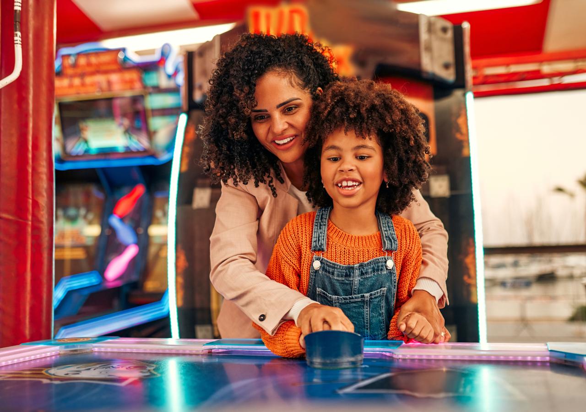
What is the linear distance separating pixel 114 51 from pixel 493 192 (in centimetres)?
313

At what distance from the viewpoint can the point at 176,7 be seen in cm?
395

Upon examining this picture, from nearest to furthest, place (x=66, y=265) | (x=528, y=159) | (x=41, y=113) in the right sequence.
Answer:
(x=41, y=113), (x=66, y=265), (x=528, y=159)

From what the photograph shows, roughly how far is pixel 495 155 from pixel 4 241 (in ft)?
13.5

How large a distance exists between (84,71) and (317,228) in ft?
9.03

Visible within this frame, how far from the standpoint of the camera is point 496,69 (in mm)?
4547

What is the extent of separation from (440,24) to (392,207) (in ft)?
2.97

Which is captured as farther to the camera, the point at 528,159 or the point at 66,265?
the point at 528,159

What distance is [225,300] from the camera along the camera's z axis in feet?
4.49

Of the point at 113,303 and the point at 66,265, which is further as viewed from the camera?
the point at 66,265

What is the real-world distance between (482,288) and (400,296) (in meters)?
0.65

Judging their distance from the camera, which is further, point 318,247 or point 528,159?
point 528,159

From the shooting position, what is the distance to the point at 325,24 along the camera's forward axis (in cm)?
182

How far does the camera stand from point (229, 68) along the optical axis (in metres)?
1.20

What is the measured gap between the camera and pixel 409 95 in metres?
1.78

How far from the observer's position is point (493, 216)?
4.46 metres

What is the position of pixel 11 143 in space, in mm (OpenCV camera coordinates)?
(-634, -140, 1212)

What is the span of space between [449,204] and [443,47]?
1.69 ft

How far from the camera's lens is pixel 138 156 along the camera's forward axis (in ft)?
10.6

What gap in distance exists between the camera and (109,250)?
340 cm

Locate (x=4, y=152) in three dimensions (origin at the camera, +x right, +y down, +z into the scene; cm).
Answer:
(-65, -12, 121)

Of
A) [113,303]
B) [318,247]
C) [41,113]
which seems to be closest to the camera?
[318,247]

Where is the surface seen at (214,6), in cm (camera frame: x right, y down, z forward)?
(-58, -147, 397)
